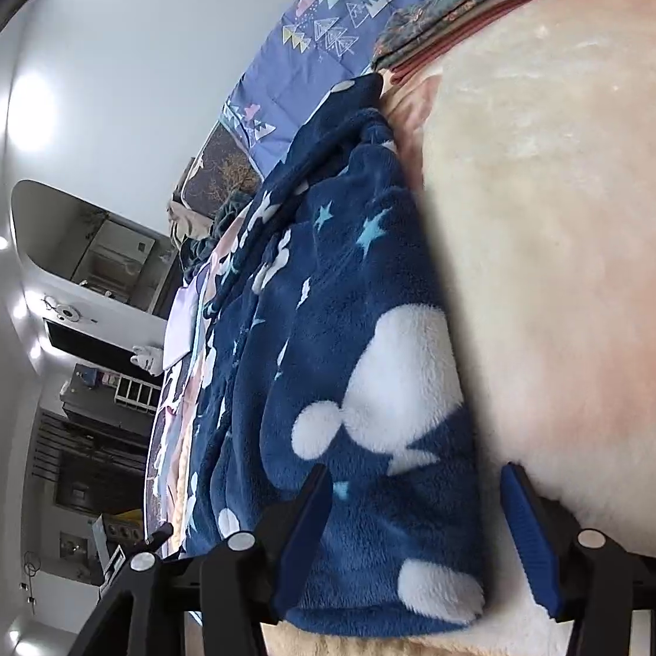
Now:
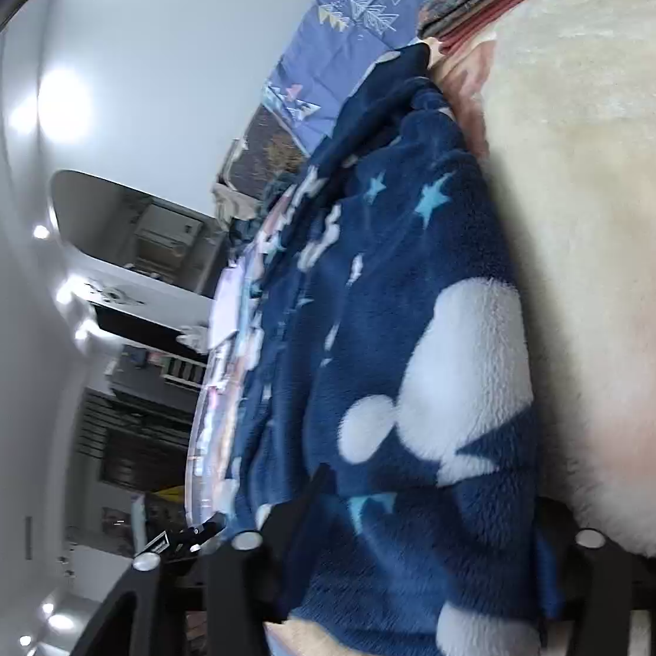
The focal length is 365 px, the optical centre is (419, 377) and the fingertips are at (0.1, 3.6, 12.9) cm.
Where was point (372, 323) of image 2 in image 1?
[319, 340]
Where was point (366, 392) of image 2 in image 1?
[314, 399]
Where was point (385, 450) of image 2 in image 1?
[336, 447]
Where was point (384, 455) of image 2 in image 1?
[335, 451]
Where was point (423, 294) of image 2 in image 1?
[363, 316]
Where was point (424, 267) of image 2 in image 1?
[364, 292]
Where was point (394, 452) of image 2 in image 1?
[345, 448]
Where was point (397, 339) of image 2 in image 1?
[341, 353]
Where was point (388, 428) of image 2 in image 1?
[336, 428]
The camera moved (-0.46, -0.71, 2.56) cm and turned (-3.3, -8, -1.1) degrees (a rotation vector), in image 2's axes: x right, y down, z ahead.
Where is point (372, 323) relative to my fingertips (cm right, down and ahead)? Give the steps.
Same point in image 1: (319, 340)
Lens distortion: small
With the camera's turn undone = (319, 340) rotated by (3.3, 8, 1.1) degrees = (372, 319)
Disparity in y = 319 - 323 = -4 px, too small to triangulate
Depth by eye ≈ 15.8 cm
Right of the camera = (x - centre x) × depth / focal length = (372 - 419) × 15.8 / 365 = -2.0 cm
Down from the camera = (y - centre y) × depth / focal length = (323 - 377) × 15.8 / 365 = -2.3 cm
Offset = (right, down, depth) - fingertips = (-2.0, -2.3, 15.8) - (0.1, 3.6, 12.9) = (-2.1, -5.9, 2.9) cm
Between the fingers? no
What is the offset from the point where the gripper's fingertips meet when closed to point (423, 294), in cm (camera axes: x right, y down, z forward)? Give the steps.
Same point in image 1: (363, 316)
Lens distortion: small
With the camera's turn undone = (363, 316) rotated by (3.3, 8, 1.1) degrees = (415, 294)
Disparity in x = 415 - 423 = -8 px, too small to triangulate
Depth by eye ≈ 13.8 cm
Right of the camera = (x - centre x) × depth / focal length = (423 - 419) × 13.8 / 365 = 0.2 cm
Down from the camera = (y - centre y) × depth / focal length = (294 - 377) × 13.8 / 365 = -3.1 cm
Offset = (right, down, depth) - fingertips = (0.2, -3.1, 13.8) - (0.1, 3.6, 12.9) = (0.1, -6.7, 0.9) cm
Between the fingers? no
